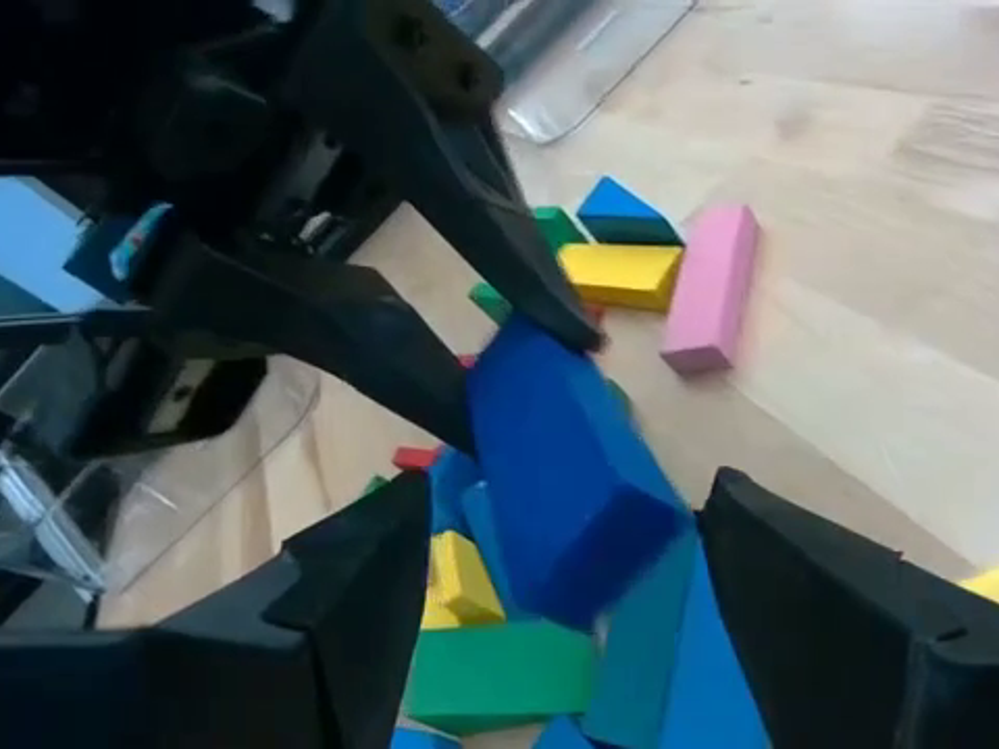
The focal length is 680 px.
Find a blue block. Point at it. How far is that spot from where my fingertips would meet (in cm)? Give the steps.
Where the fingertips would meet: at (578, 492), depth ≈ 10.9 cm
Blue block: at (594, 512), depth ≈ 9.0 cm
Forward = object depth - fingertip depth = 9.0 - 10.9 = -1.9 cm
Right of the fingertips ≈ 0.0 cm
Down from the fingertips ≈ -0.1 cm
Distance = √(forward² + right² + down²) = √((-1.9)² + 0.0² + (-0.1)²) = 1.9 cm
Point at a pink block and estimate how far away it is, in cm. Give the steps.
Position in the image: (704, 321)
Edge pixels: (677, 282), (746, 297)
Size in pixels = √((746 - 677)² + (297 - 282)²) = 71 px
True size ≈ 2.8 cm
Depth = focal length · true size / size in pixels = 680 · 2.8 / 71 = 26.8 cm
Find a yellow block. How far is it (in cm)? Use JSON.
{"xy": [621, 273], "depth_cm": 30.1}
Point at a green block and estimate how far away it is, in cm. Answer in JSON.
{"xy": [500, 675], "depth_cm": 22.4}
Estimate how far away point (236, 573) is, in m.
0.401
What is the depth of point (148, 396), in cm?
16.9
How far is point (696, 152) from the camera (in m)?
0.344
